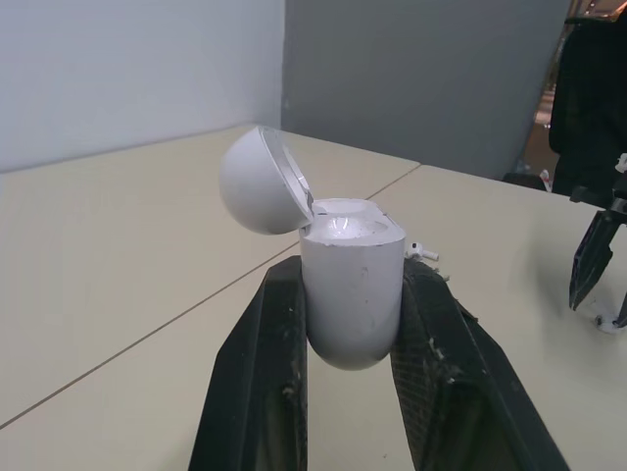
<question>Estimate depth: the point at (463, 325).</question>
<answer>~7 centimetres</answer>
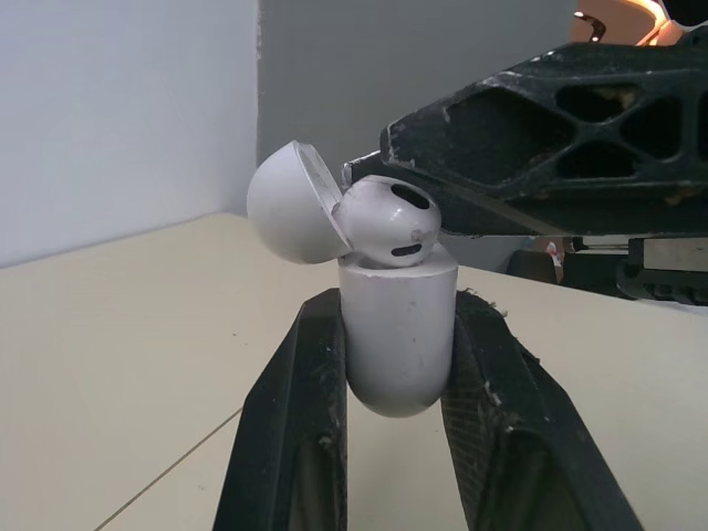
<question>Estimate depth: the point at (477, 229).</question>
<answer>~8 centimetres</answer>
